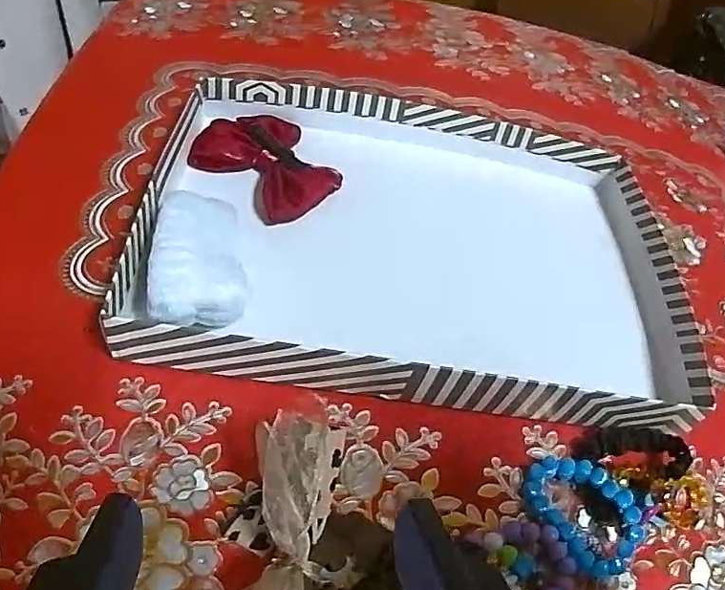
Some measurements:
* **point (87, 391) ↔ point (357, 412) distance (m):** 0.13
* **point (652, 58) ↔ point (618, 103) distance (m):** 0.63
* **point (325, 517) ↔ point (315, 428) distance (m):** 0.04
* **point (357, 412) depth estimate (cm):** 29
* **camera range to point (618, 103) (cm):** 59
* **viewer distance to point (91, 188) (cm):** 35
